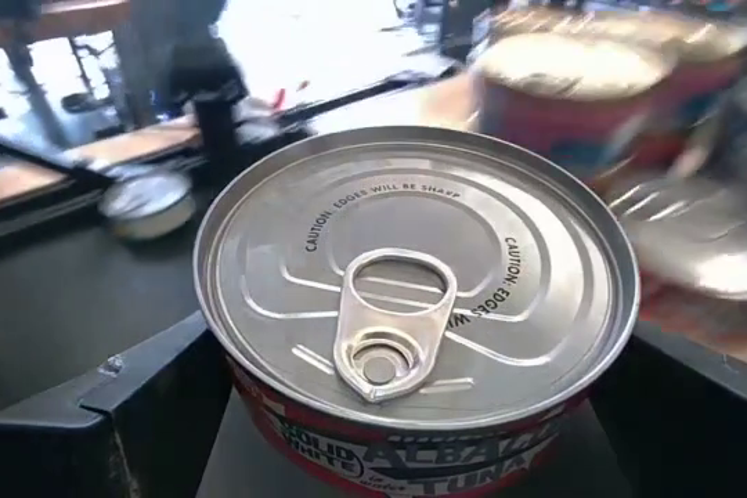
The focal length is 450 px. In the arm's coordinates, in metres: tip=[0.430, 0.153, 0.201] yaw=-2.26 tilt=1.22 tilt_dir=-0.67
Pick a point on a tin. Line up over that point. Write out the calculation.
Tin: at (418, 269)
Where the gripper would land: (417, 326)
Error right in the picture ~ 0.000 m
Error up in the picture ~ -0.004 m
Picture right, in the arm's axes = (cos(yaw), sin(yaw)) = (cos(-2.26), sin(-2.26)) = (-0.636, -0.772)
Picture up, in the arm's axes = (-sin(yaw), cos(yaw)) = (0.772, -0.636)
Move = error right * picture right + error up * picture up = 0.000 * (-0.636, -0.772) + (-0.004) * (0.772, -0.636) = (-0.003, 0.003) m
New position = tip + move = (0.430, 0.153) + (-0.003, 0.003) = (0.427, 0.156) m
Distance to move = sqrt((-0.003)**2 + 0.003**2) = 0.004 m
Lined up already (within 0.02 m)? 0.004 < 0.02, so yes
